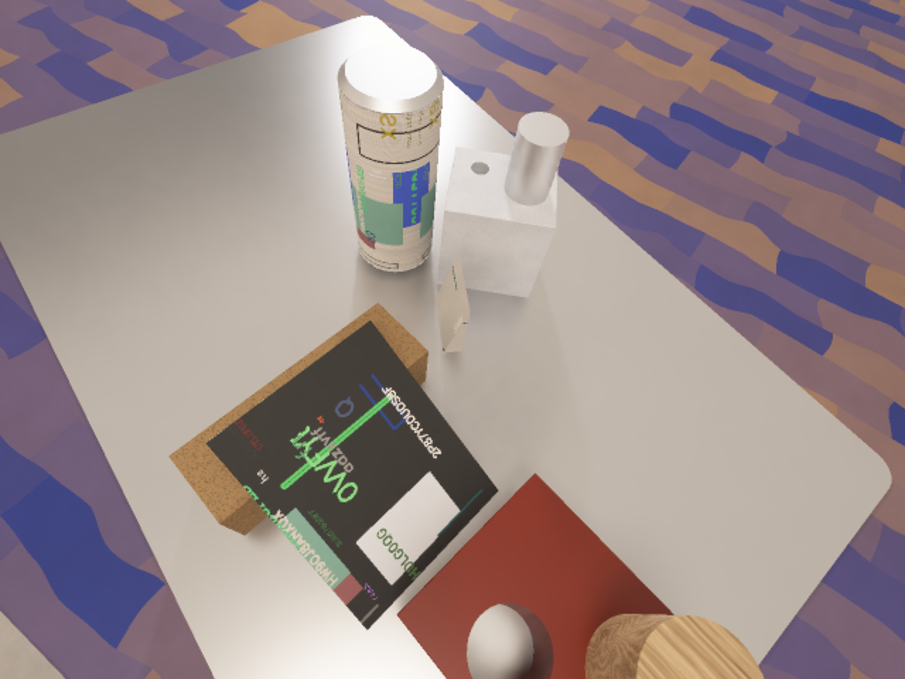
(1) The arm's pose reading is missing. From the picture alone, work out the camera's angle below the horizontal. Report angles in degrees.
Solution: 61
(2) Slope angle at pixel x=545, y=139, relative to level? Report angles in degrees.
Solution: 2
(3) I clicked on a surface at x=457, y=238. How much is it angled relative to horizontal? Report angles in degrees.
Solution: 90
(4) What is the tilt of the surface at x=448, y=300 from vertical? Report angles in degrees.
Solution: 14
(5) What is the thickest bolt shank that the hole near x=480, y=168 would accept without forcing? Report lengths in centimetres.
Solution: 1.1
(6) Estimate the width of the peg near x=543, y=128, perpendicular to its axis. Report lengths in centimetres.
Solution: 2.7
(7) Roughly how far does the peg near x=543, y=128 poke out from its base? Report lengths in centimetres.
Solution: 4.2
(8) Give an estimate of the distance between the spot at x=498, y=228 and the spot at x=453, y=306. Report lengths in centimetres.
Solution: 5.5
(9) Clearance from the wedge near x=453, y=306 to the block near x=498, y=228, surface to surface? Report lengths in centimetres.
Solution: 1.0
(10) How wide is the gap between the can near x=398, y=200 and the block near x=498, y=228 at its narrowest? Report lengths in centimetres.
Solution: 0.8
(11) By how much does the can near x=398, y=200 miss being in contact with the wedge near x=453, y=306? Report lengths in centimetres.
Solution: 2.8
